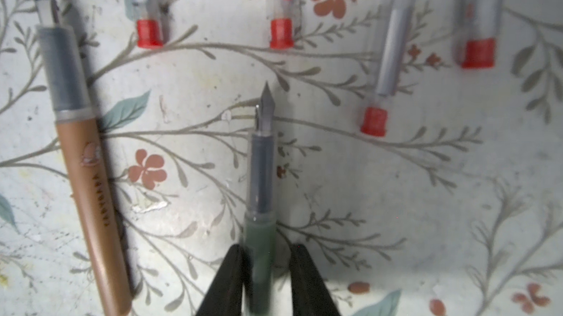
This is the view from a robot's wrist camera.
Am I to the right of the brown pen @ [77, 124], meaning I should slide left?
Yep.
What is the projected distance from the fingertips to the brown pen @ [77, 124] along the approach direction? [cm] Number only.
1.2
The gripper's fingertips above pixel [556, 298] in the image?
Yep.
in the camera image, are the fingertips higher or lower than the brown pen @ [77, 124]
Lower.
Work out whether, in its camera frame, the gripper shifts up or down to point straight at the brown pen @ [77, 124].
up
